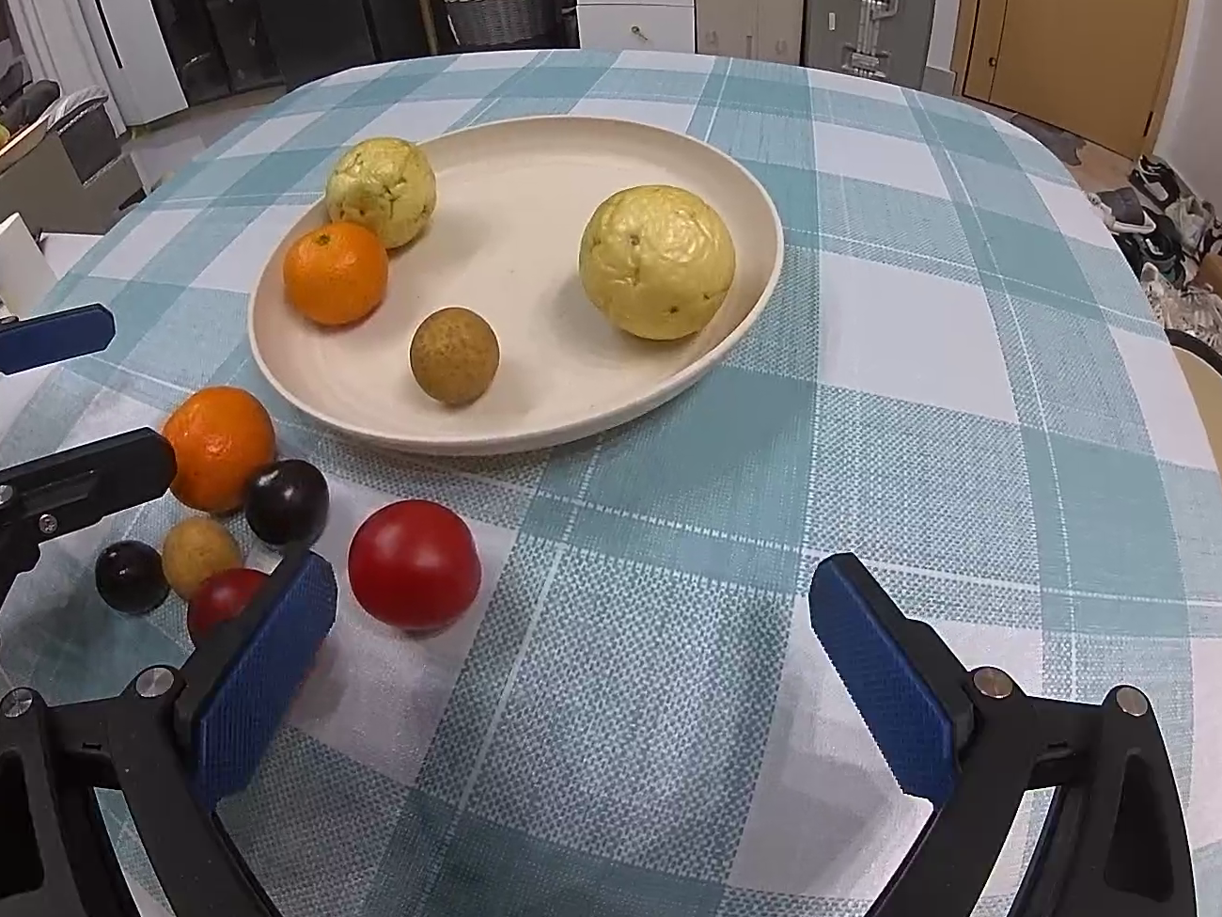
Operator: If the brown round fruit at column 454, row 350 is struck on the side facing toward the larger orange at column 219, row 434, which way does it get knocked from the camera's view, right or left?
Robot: Right
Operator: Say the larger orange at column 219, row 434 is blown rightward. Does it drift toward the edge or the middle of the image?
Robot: The middle
